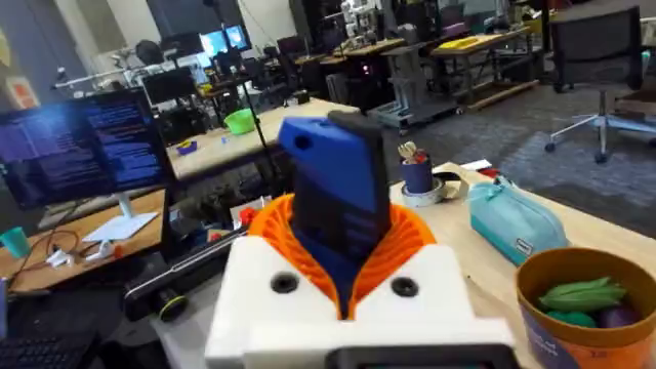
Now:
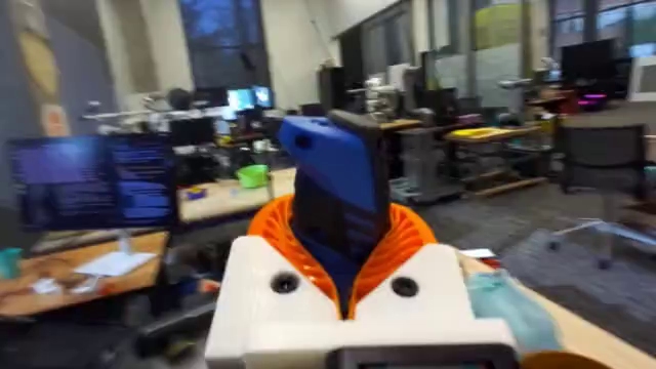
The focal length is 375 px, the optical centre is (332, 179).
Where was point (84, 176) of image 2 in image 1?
[63, 146]
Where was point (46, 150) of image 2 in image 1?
[18, 125]
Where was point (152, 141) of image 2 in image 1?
[124, 100]
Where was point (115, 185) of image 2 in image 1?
[98, 150]
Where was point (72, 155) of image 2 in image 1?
[46, 126]
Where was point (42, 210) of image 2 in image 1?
[31, 187]
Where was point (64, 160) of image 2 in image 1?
[39, 132]
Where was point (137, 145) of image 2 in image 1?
[111, 105]
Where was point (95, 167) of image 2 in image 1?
[72, 135]
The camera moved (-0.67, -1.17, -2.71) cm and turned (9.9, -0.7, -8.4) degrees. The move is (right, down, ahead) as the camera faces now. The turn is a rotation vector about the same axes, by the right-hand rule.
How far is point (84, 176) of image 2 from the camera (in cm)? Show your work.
Match in image 1: (63, 146)
Lens distortion: small
With the camera's turn undone = (63, 146) rotated by (-9.9, 0.7, 8.4) degrees = (75, 173)
Parallax in x = 75 - 84 = -9 px, too small to triangulate
Depth by eye ≈ 117.8 cm
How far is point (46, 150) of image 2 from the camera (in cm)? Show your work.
Match in image 1: (18, 125)
Lens distortion: small
With the camera's turn undone = (18, 125) rotated by (-9.9, 0.7, 8.4) degrees = (38, 147)
Parallax in x = 38 - 46 = -8 px, too small to triangulate
Depth by eye ≈ 116.1 cm
